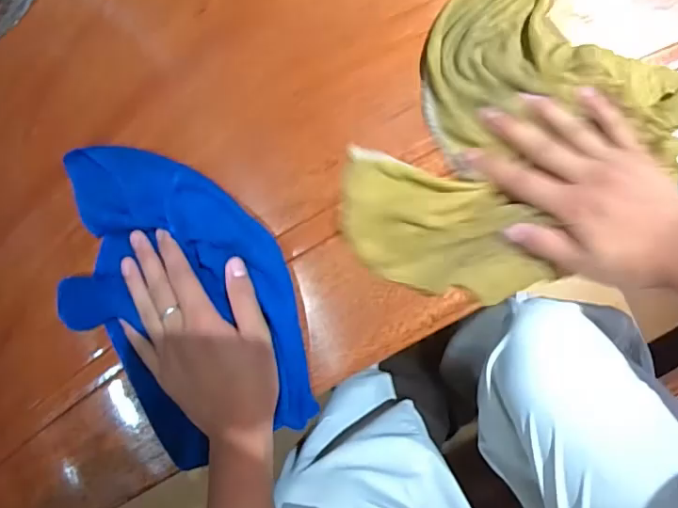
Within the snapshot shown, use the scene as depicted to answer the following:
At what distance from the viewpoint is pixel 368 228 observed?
1.342 ft

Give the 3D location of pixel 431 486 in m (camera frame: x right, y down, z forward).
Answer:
(0.078, 0.222, 0.525)

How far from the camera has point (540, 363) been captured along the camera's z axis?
1.347ft

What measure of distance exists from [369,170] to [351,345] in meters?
0.125

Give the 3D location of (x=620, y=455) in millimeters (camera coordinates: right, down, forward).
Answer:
(194, 147, 362)

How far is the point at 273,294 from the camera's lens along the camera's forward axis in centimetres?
42.0

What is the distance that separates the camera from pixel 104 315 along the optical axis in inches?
17.76

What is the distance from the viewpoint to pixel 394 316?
16.30 inches

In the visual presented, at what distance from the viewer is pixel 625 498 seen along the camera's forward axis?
354 millimetres

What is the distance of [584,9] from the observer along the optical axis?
37.2cm

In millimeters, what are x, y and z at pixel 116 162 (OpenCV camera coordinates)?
(-188, -71, 444)

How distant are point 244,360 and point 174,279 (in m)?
0.081

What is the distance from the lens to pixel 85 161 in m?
0.456

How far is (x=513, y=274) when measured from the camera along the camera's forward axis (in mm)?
392
